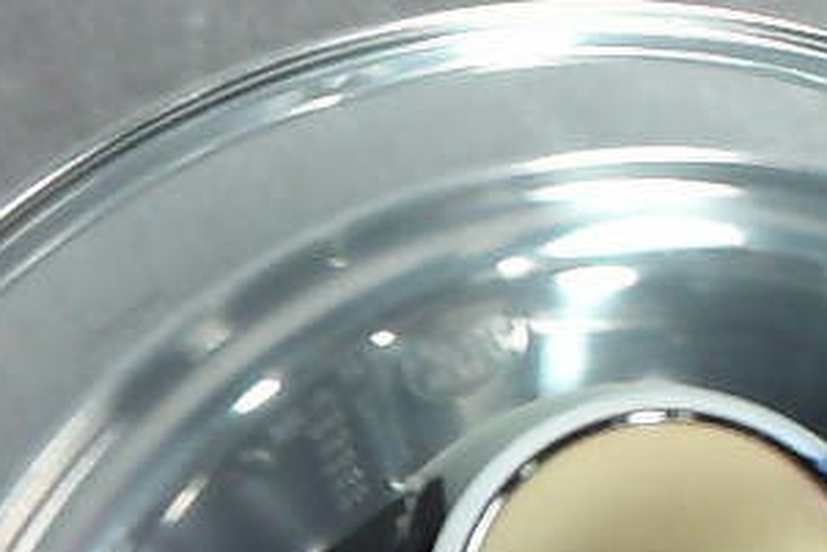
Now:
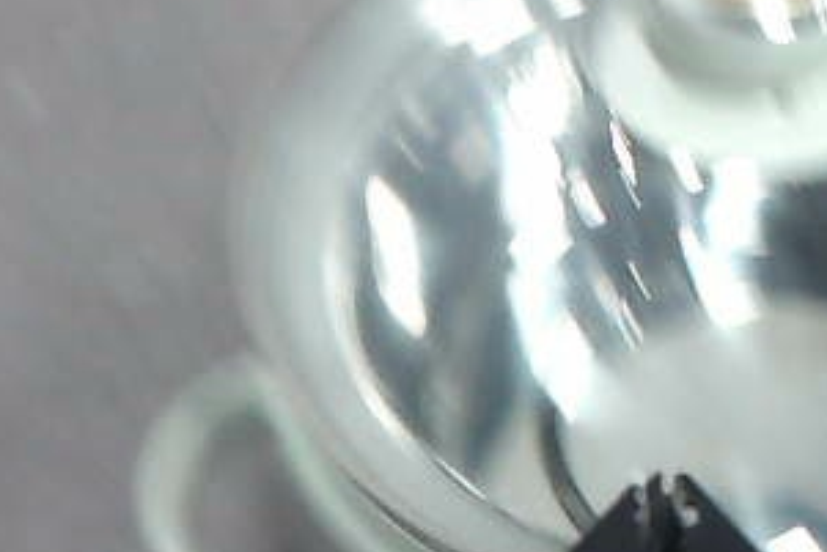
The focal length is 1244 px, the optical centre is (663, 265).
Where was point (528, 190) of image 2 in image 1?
out of view
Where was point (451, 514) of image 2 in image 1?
out of view
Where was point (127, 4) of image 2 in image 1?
out of view
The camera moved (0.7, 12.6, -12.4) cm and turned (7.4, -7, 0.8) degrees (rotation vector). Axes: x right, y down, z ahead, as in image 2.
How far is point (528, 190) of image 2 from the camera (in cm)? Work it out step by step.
Match in image 1: out of view, so can't triangulate
Depth by eye ~ 36.1 cm
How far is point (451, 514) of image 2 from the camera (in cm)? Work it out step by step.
Match in image 1: out of view, so can't triangulate
Depth by eye ~ 23.7 cm
